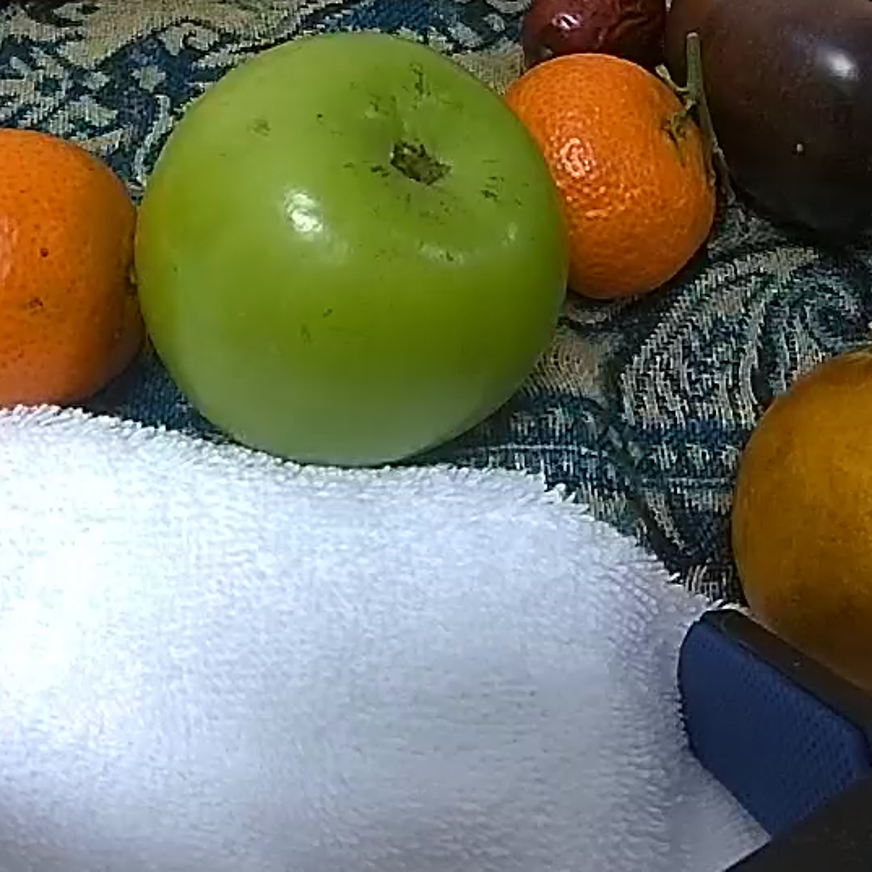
If I drag the green apple straight toward the dark purple round fruit seen at <861, 64>, which way does it move in the image, left or right? right
Is the claim 'the dark purple round fruit seen at <861, 64> is not on the right side of the photo' correct? no
